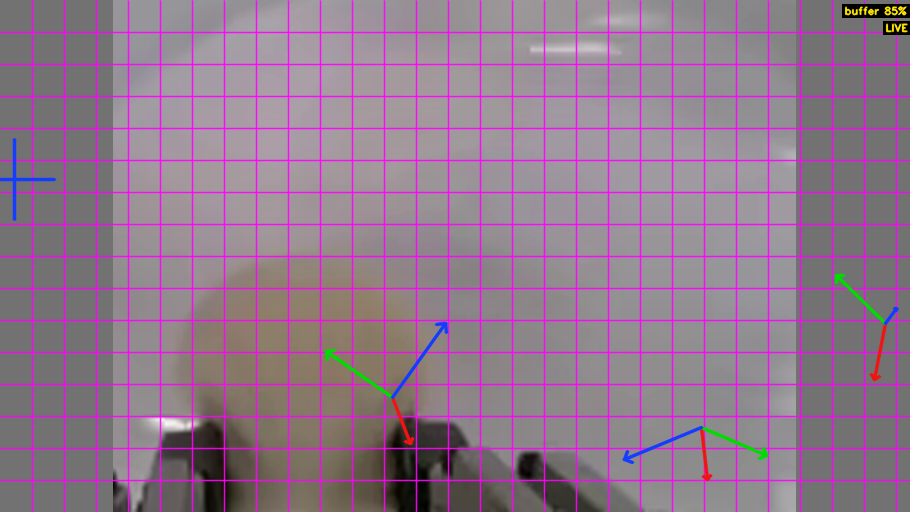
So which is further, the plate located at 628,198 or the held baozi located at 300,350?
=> the plate
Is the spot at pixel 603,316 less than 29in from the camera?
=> yes
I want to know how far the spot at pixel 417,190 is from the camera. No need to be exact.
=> 12in
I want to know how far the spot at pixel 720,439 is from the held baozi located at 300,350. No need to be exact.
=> 6in
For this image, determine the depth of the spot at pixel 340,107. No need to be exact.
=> 11in
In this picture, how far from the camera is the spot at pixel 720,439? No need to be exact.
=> 12in
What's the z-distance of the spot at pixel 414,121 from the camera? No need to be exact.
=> 11in
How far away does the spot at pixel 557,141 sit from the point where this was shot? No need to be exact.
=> 12in
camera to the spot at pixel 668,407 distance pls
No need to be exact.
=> 12in
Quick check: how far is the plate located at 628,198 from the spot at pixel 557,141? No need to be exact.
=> 1in
